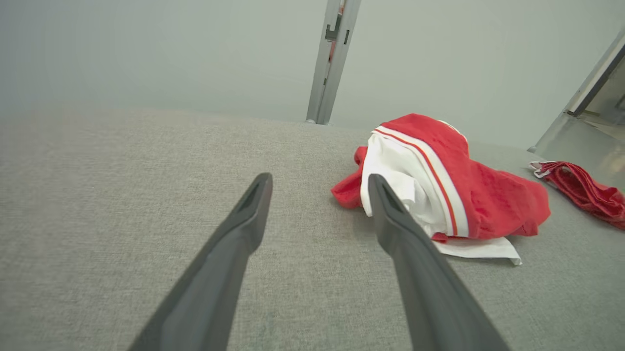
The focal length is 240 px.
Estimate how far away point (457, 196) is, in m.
0.214
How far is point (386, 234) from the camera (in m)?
0.081
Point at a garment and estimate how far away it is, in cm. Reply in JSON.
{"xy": [439, 190], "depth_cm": 21.8}
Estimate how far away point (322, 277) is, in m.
0.189
